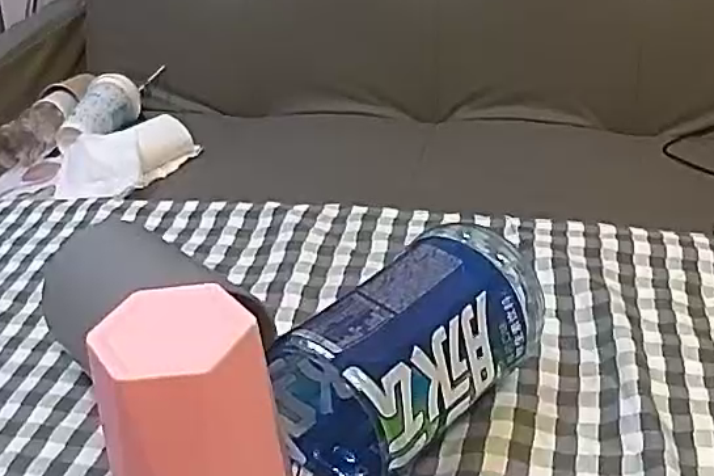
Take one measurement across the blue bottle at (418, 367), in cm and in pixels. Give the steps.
Real span ≈ 6.1 cm
Opposite edges: (348, 292), (462, 414)
Span in pixels = √((462 - 348)² + (414 - 292)²) = 167 px
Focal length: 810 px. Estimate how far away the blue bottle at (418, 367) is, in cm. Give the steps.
Depth = focal length · real span / span in pixels = 810 · 6.1 / 167 = 29.6 cm
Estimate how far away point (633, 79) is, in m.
1.09
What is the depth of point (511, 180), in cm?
98.1
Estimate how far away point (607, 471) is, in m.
0.31
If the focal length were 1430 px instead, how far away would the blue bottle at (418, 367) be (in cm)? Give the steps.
Depth = focal length · real span / span in pixels = 1430 · 6.1 / 167 = 52.2 cm
